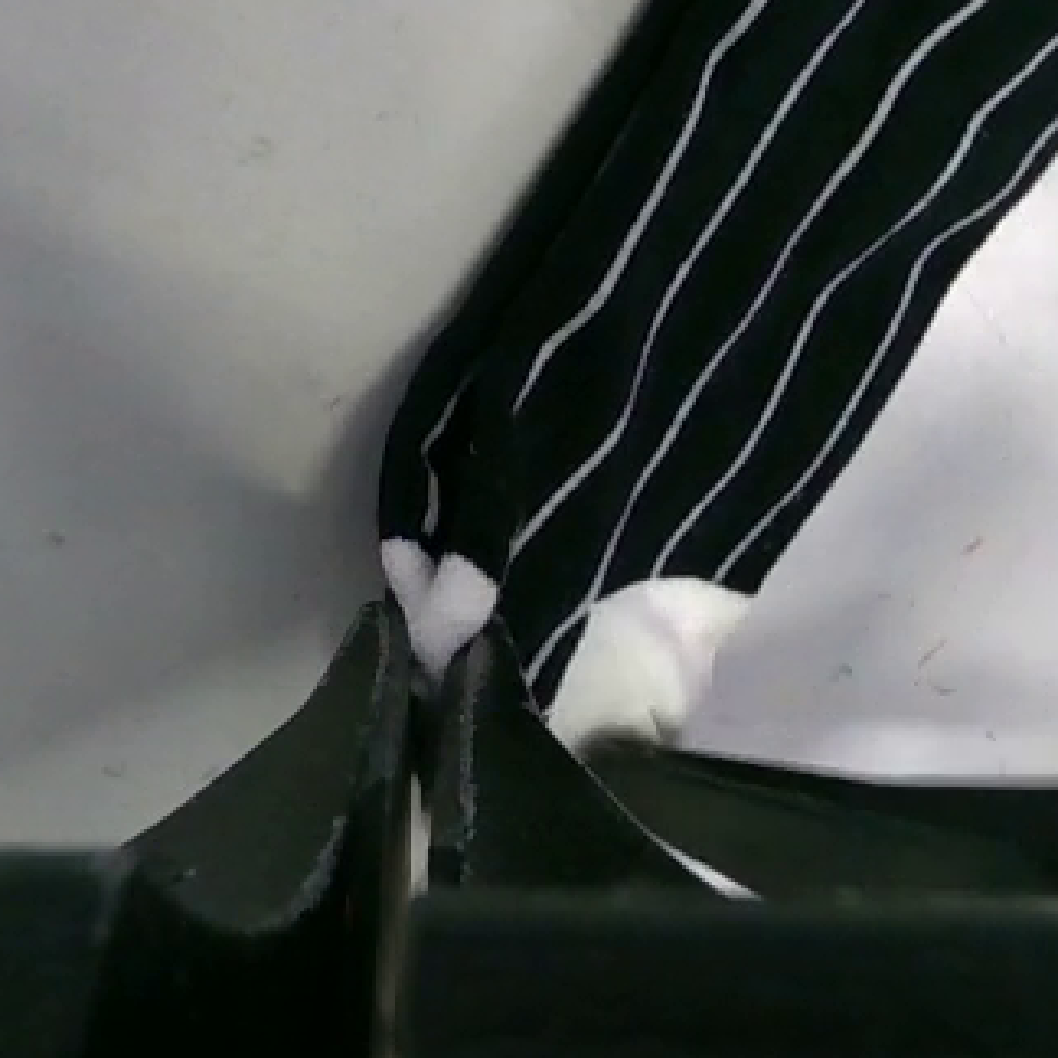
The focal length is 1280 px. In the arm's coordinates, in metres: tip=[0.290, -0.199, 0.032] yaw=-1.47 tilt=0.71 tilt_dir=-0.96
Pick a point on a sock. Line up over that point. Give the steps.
Sock: at (886, 27)
Going straight down, the gripper lands at: (342, 544)
Offset right in the picture ~ 0.082 m
Offset up in the picture ~ 0.057 m
Picture right, in the arm's axes = (cos(yaw), sin(yaw)) = (cos(-1.47), sin(-1.47)) = (0.101, -0.995)
Picture up, in the arm's axes = (-sin(yaw), cos(yaw)) = (0.995, 0.101)
Move = offset right * picture right + offset up * picture up = 0.082 * (0.101, -0.995) + 0.057 * (0.995, 0.101) = (0.065, -0.076) m
Goal = tip + move = (0.290, -0.199) + (0.065, -0.076) = (0.355, -0.275) m
Length of the move = sqrt(0.065**2 + (-0.076)**2) = 0.100 m
Lined up to begin with (within 0.02 m)? 0.100 >= 0.02, so no
